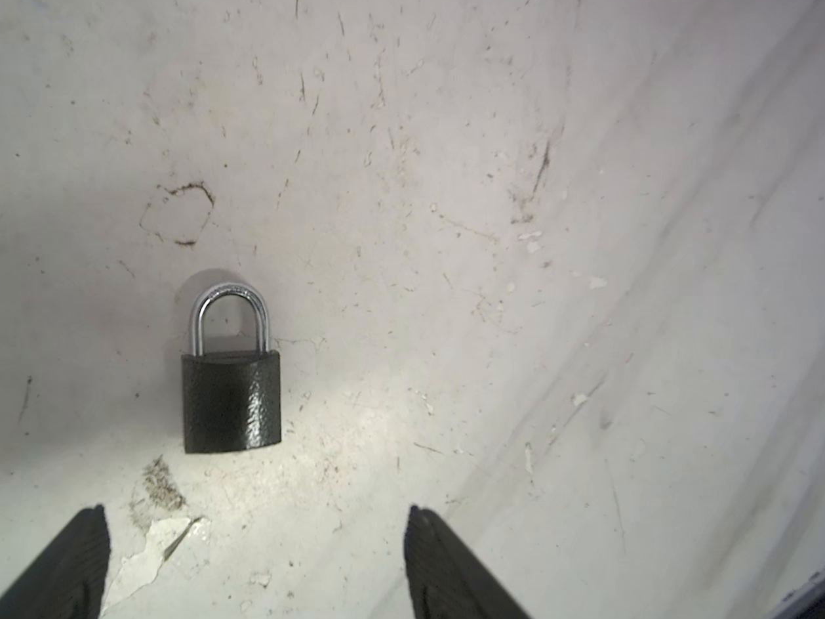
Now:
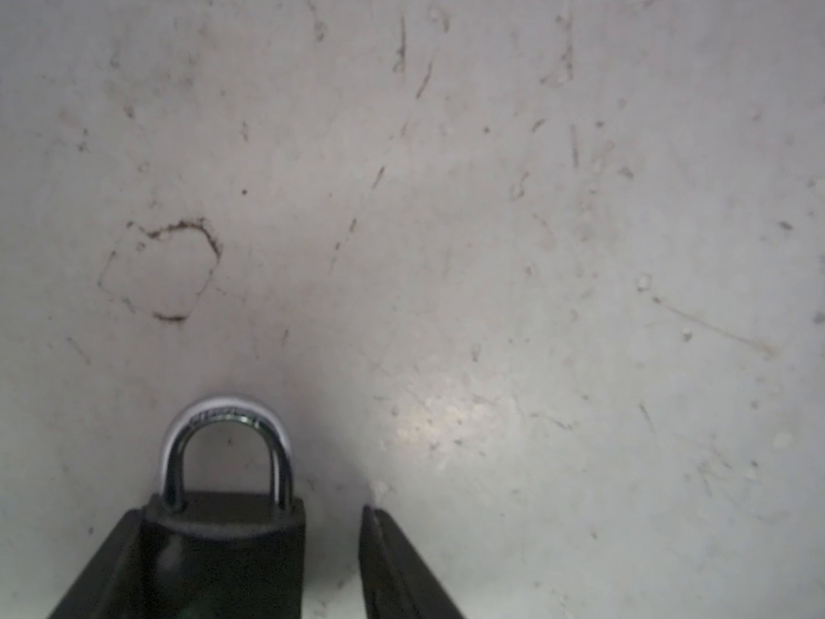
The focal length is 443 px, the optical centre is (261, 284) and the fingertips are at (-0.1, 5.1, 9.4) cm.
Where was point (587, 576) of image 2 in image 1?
[435, 380]
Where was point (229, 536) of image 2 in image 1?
[237, 362]
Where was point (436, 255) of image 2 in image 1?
[332, 197]
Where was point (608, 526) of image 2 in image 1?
[440, 347]
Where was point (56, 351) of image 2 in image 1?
[112, 270]
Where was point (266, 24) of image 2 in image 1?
[231, 75]
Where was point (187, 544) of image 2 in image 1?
[212, 370]
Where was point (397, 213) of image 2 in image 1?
[309, 175]
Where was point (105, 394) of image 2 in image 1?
[145, 296]
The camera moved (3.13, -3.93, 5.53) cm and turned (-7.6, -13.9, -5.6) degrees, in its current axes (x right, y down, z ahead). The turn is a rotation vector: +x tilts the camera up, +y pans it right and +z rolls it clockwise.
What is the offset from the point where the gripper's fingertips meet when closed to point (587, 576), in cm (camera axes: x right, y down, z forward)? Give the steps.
Match in image 1: (435, 380)
Lens distortion: small
With the camera's turn undone = (435, 380) rotated by (7.6, 13.9, 5.6) degrees = (560, 352)
Disparity in y = 352 - 576 = -224 px
Pixels from centre = 352 - 284 = 68 px
Depth = (focal length * move down - pixels from centre * move ahead) / disparity = (443 * (-3.93) - 68 * 5.53) / (-224) = (-1740.99 - 376.04) / (-224) = -2117.03 / (-224) = 9.5 cm
Right of the camera ≈ 7.0 cm
Down from the camera ≈ 5.8 cm
From the fingertips = (right, down, depth) - fingertips = (7.0, 5.8, 9.5) - (-0.1, 5.1, 9.4) = (7.1, 0.7, 0.1) cm
Would the fingertips close on that exact spot? no
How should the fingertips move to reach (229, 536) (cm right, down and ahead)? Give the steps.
Match in image 1: (237, 362)
Lens distortion: small
With the camera's turn undone = (237, 362) rotated by (7.6, 13.9, 5.6) degrees = (340, 306)
Disparity in y = 306 - 536 = -230 px
Pixels from centre = 306 - 284 = 22 px
Depth = (focal length * move down - pixels from centre * move ahead) / disparity = (443 * (-3.93) - 22 * 5.53) / (-230) = (-1740.99 - 121.66) / (-230) = -1862.65 / (-230) = 8.1 cm
Right of the camera ≈ -0.6 cm
Down from the camera ≈ 4.3 cm
From the fingertips = (right, down, depth) - fingertips = (-0.6, 4.3, 8.1) - (-0.1, 5.1, 9.4) = (-0.5, -0.8, -1.3) cm
Would the fingertips close on that exact spot? maybe
